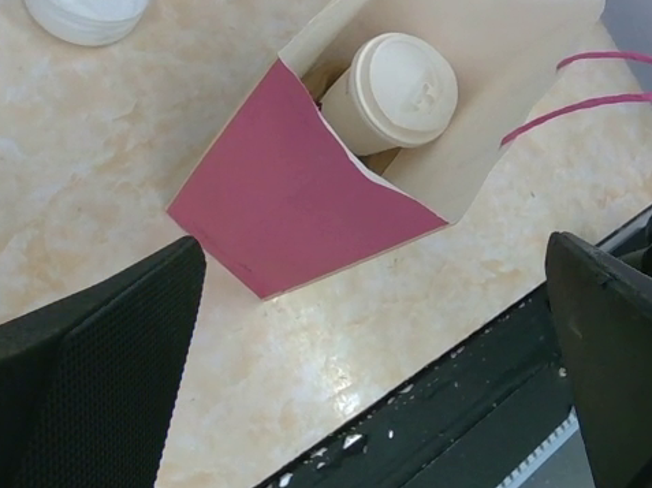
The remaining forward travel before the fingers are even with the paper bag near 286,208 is 117 mm.
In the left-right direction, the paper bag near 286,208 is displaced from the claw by 50 mm left.
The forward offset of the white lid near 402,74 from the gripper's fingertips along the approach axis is 260 mm.
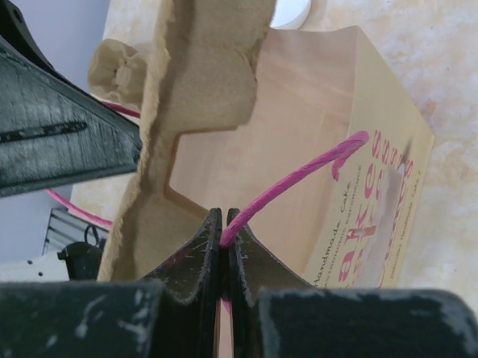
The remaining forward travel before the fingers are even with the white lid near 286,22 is 386 mm.
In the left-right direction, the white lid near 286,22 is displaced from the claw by 76 mm right.
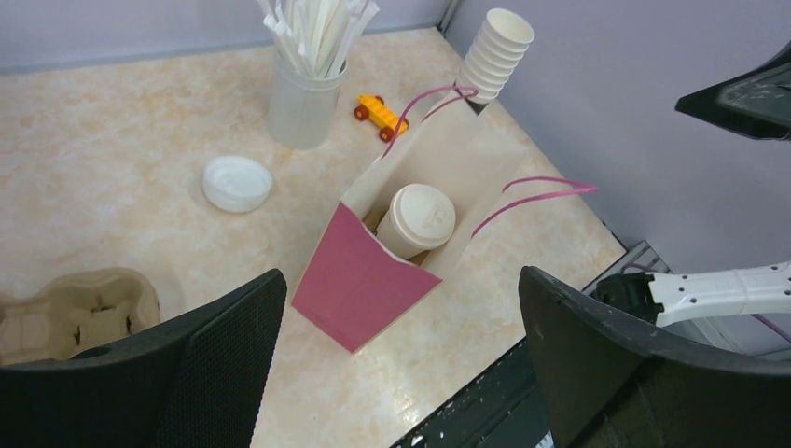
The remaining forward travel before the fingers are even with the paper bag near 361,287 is 124 mm.
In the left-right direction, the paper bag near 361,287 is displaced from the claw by 39 mm left.
